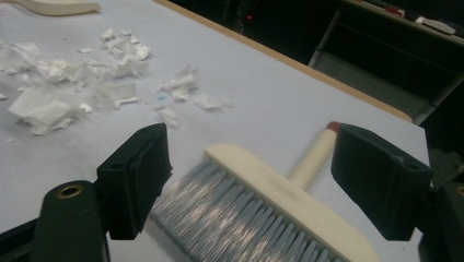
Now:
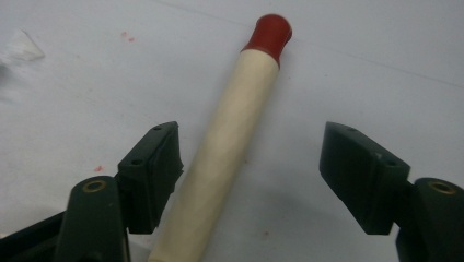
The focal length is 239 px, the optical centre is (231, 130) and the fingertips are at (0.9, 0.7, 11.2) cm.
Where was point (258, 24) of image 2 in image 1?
[329, 124]
